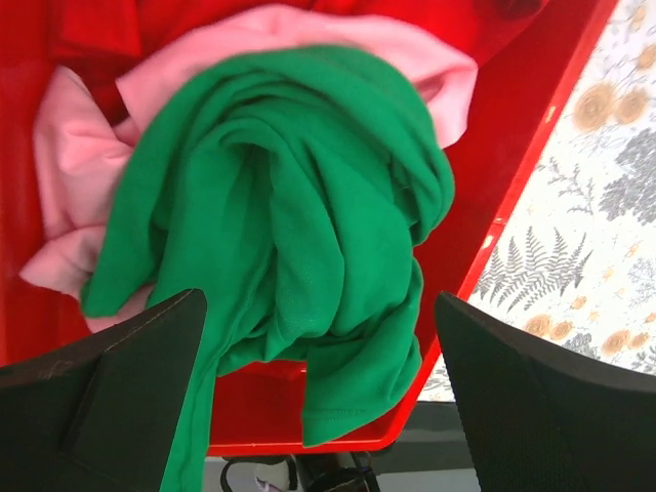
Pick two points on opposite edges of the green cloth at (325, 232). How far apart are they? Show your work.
True span ≈ 21.1 cm
Edges: (107, 315), (452, 184)
Span in pixels = √((452 − 107)² + (315 − 184)²) = 369 px
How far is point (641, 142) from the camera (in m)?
0.363
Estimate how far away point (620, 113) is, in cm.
34.3
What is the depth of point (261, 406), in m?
0.335
